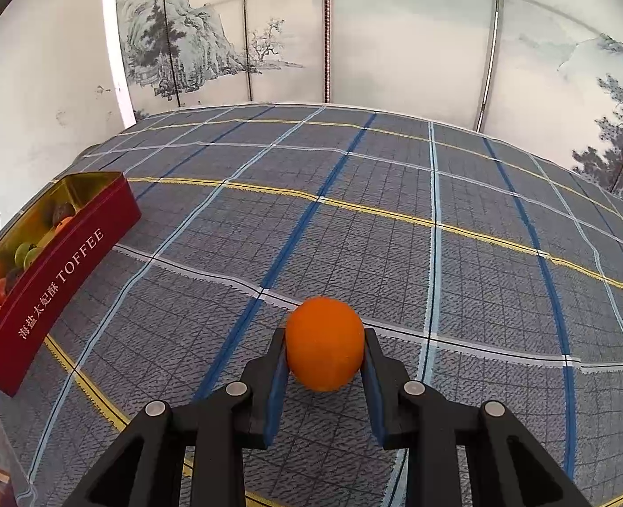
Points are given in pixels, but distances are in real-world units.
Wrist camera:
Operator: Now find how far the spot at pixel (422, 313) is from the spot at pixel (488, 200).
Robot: Approx. 17.5 centimetres
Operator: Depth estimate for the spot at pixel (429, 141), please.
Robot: Approx. 35.3 centimetres
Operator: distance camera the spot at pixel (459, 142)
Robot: Approx. 36.2 centimetres
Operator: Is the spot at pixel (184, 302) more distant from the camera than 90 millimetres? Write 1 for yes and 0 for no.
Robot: 1
